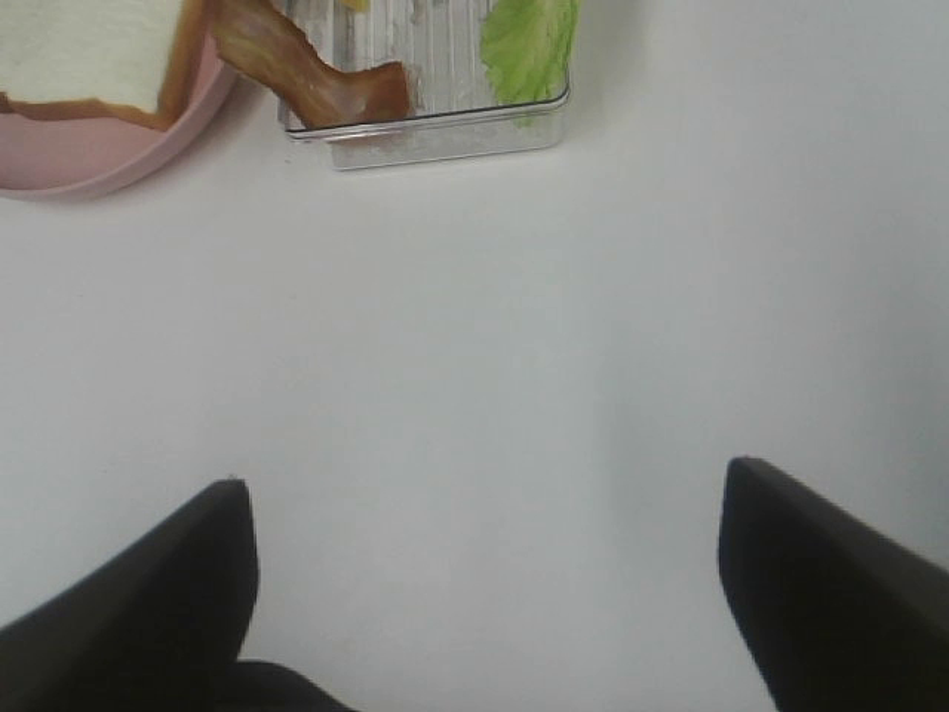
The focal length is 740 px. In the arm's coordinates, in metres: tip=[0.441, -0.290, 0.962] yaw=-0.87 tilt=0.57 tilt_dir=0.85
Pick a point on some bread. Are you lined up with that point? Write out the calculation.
Bread: at (77, 58)
Going straight down, the gripper lands at: (509, 496)
Error right in the image ≈ -0.215 m
Error up in the image ≈ 0.217 m
Image right, in the arm's axes = (cos(yaw), sin(yaw)) = (cos(-0.87), sin(-0.87)) = (0.645, -0.764)
Image up, in the arm's axes = (-sin(yaw), cos(yaw)) = (0.764, 0.645)
Move = error right · image right + error up · image up = -0.215 · (0.645, -0.764) + 0.217 · (0.764, 0.645) = (0.027, 0.304) m
Target = tip + move = (0.441, -0.290) + (0.027, 0.304) = (0.468, 0.014) m
Length of the move = √(0.027² + 0.304²) = 0.305 m
Lined up (within 0.02 m)? 0.305 ≥ 0.02, so no
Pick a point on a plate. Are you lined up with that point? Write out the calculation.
Plate: at (80, 156)
Going straight down, the gripper lands at: (509, 496)
Error right in the image ≈ -0.219 m
Error up in the image ≈ 0.172 m
Image right, in the arm's axes = (cos(yaw), sin(yaw)) = (cos(-0.87), sin(-0.87)) = (0.645, -0.764)
Image up, in the arm's axes = (-sin(yaw), cos(yaw)) = (0.764, 0.645)
Move = error right · image right + error up · image up = -0.219 · (0.645, -0.764) + 0.172 · (0.764, 0.645) = (-0.010, 0.278) m
Target = tip + move = (0.441, -0.290) + (-0.010, 0.278) = (0.431, -0.012) m
Length of the move = √((-0.010)² + 0.278²) = 0.278 m
Lined up (within 0.02 m)? 0.278 ≥ 0.02, so no
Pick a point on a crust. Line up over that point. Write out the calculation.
Crust: at (189, 36)
Going straight down, the gripper lands at: (509, 496)
Error right in the image ≈ -0.161 m
Error up in the image ≈ 0.230 m
Image right, in the arm's axes = (cos(yaw), sin(yaw)) = (cos(-0.87), sin(-0.87)) = (0.645, -0.764)
Image up, in the arm's axes = (-sin(yaw), cos(yaw)) = (0.764, 0.645)
Move = error right · image right + error up · image up = -0.161 · (0.645, -0.764) + 0.230 · (0.764, 0.645) = (0.072, 0.271) m
Target = tip + move = (0.441, -0.290) + (0.072, 0.271) = (0.513, -0.019) m
Length of the move = √(0.072² + 0.271²) = 0.280 m
Lined up already (within 0.02 m)? 0.280 ≥ 0.02, so no
